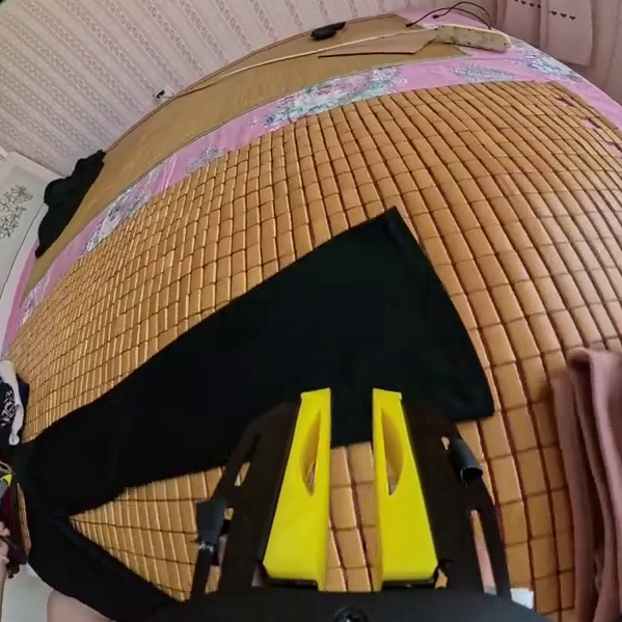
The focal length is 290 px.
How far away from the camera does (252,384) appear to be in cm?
28.4

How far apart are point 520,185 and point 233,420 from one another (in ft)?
1.350

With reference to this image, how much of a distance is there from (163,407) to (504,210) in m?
0.448

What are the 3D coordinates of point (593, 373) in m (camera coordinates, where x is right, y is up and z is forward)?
(0.195, -0.029, 0.142)

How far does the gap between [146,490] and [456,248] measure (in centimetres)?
44.3

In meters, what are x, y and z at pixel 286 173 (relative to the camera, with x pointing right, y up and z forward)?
(-0.042, 0.209, 0.440)

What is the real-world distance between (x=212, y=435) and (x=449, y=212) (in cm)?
34.3

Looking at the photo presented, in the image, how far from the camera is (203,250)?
1.397 feet

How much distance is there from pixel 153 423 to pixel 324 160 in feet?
1.372

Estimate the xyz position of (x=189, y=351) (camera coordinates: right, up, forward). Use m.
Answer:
(-0.148, -0.042, 0.346)

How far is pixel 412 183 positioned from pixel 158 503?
48.2 centimetres

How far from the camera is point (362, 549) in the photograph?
0.178 meters

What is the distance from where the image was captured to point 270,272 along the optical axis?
0.349 m

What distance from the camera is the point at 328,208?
0.365 metres

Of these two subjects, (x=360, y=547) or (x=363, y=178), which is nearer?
(x=360, y=547)

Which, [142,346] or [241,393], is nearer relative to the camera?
[241,393]

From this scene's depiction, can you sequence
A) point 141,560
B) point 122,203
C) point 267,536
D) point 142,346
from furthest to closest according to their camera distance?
point 122,203, point 142,346, point 141,560, point 267,536

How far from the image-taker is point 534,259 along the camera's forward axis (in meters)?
0.237

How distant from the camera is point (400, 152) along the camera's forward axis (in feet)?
1.228

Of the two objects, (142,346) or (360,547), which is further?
(142,346)

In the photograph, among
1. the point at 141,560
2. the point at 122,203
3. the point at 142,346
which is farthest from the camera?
the point at 122,203

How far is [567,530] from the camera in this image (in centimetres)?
12.1

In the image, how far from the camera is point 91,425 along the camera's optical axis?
38.1 cm
